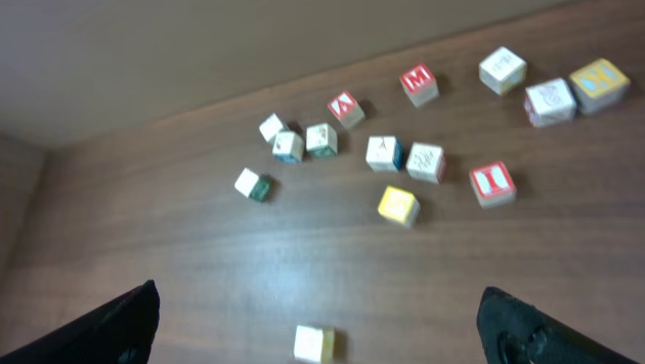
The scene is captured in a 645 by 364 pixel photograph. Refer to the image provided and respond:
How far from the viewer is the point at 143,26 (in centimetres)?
42.9

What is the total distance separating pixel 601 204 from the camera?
0.954 ft

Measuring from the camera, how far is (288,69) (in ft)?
1.624

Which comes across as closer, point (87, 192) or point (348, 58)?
point (348, 58)

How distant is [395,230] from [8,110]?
0.785 meters

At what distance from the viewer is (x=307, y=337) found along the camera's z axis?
334 millimetres

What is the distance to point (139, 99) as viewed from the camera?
585 mm

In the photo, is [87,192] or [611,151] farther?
[87,192]

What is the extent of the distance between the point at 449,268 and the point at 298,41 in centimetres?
33.4

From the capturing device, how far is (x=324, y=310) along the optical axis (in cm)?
36.6

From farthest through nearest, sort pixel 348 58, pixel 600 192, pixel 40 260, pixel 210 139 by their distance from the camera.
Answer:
pixel 40 260
pixel 210 139
pixel 348 58
pixel 600 192

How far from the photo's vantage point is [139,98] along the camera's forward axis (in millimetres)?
582

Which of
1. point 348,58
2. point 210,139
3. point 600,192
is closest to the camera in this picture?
point 600,192

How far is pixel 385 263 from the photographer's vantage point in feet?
1.163

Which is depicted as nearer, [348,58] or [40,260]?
[348,58]

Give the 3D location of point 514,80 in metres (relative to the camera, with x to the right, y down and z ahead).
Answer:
(0.203, -0.107, 0.351)

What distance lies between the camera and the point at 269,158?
18.69 inches

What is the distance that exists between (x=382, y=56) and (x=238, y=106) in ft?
0.799

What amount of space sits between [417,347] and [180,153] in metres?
0.466

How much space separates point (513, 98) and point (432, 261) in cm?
19.4

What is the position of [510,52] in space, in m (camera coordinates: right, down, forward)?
(0.193, -0.133, 0.340)

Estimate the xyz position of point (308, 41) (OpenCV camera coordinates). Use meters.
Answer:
(-0.019, -0.187, 0.441)
